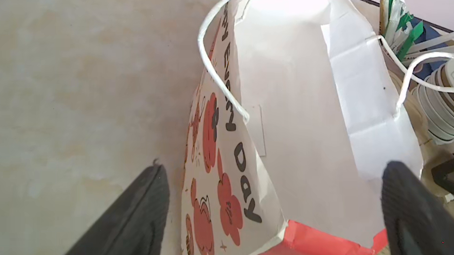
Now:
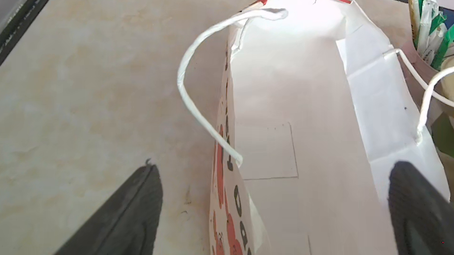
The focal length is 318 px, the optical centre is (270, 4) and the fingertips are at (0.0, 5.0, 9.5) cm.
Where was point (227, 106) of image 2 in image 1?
[227, 72]
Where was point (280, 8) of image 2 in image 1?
out of view
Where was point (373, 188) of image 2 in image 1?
[353, 161]
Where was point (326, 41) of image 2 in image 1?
[309, 26]
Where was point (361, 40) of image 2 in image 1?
[345, 26]
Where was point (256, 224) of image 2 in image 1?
[262, 177]
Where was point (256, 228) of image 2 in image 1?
[261, 180]
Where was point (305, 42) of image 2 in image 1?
[288, 25]
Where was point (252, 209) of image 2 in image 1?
[258, 163]
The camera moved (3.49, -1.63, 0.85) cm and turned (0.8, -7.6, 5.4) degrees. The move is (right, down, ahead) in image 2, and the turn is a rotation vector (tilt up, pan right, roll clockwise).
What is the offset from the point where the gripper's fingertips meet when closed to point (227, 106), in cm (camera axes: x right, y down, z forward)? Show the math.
In image 1: (227, 72)
Lens distortion: small
With the camera's turn undone = (227, 72) rotated by (-0.8, 7.6, -5.4) degrees = (276, 78)
Shift in x = 276 - 227 = 49 px
Pixels from centre = 276 - 270 = 6 px
Depth = (focal length · move right - pixels from centre · move ahead) / shift = (318 · 3.49 - 6 · 0.85) / 49 = (1109.82 - 5.1) / 49 = 1104.72 / 49 = 22.5 cm
Right of the camera ≈ -3.0 cm
Down from the camera ≈ 6.7 cm
Offset = (right, down, depth) - fingertips = (-3.0, 6.7, 22.5) - (0.0, 5.0, 9.5) = (-3.0, 1.7, 13.0) cm
Would closing now pinch that exact spot? no
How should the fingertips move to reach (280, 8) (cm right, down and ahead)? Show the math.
In image 1: out of view, so can't triangulate
Depth ≈ 31.1 cm
Right of the camera = (x - centre x) · depth / focal length = (280 - 270) · 31.1 / 318 = 1.0 cm
Down from the camera = (y - centre y) · depth / focal length = (8 - 4) · 31.1 / 318 = 0.4 cm
Offset = (right, down, depth) - fingertips = (1.0, 0.4, 31.1) - (0.0, 5.0, 9.5) = (1.0, -4.6, 21.6) cm
Would closing now pinch that exact spot? no
